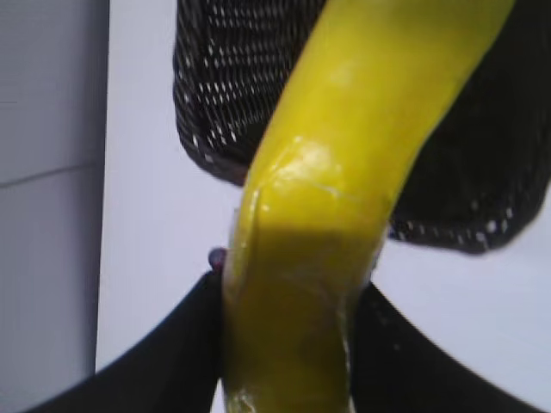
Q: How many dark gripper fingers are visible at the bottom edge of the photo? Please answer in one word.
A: Two
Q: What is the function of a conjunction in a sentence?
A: A conjunction joins words, phrases, or clauses together.
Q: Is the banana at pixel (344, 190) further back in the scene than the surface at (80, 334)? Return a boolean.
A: false
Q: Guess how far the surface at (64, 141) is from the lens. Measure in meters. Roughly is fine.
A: about 0.40 metres
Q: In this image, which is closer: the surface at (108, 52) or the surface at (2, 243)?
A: the surface at (108, 52)
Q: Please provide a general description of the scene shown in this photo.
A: A long, curved yellow object resembling a banana is in the foreground, near a dark gripper at the bottom of the view. Behind it, a black basket with a ridged or slatted side rests on a pale surface. A greyish area is visible along the left side of the photo.
